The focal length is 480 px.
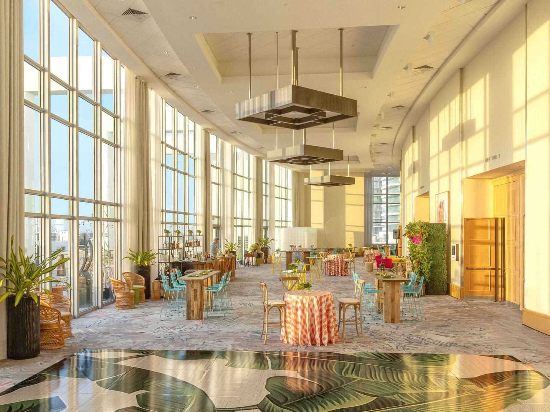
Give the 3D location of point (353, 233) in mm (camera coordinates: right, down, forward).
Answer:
(5385, 1856, 32386)

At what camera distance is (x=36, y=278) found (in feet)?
22.5

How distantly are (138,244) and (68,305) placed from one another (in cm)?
441

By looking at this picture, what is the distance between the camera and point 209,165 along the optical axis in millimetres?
19102

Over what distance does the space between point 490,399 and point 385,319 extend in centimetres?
423

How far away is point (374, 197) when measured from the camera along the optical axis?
3362 cm

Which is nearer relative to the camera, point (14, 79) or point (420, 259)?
point (14, 79)

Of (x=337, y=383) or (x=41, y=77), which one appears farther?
(x=41, y=77)

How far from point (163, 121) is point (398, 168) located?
64.3 ft

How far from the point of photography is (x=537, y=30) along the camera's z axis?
26.5ft

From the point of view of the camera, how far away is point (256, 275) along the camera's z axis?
19280 millimetres

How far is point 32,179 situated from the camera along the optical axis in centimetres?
844

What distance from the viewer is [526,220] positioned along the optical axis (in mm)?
8594

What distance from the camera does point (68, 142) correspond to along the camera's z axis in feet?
31.9

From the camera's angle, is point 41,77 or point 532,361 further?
point 41,77

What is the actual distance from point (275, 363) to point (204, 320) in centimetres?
345

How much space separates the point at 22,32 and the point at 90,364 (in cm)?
492

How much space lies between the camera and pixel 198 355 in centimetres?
685

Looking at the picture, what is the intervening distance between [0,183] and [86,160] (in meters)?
4.02

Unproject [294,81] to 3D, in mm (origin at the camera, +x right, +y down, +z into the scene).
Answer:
(294, -1848, 7069)

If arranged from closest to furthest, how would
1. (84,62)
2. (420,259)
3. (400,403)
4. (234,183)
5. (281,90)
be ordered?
(400,403)
(281,90)
(84,62)
(420,259)
(234,183)

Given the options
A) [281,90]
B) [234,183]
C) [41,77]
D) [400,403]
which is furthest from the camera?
[234,183]

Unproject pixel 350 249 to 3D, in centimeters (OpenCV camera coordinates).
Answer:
(393, 227, 2466)
